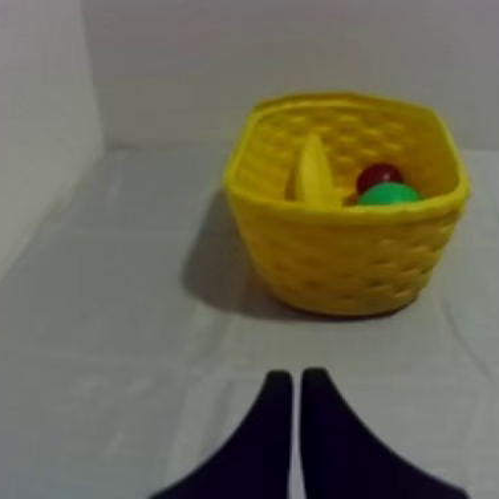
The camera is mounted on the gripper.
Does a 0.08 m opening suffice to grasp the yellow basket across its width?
No
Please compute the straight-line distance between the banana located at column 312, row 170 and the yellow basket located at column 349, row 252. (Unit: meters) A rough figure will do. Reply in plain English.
Roughly 0.19 m in a straight line.
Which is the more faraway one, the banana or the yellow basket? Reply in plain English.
Looks like the banana.
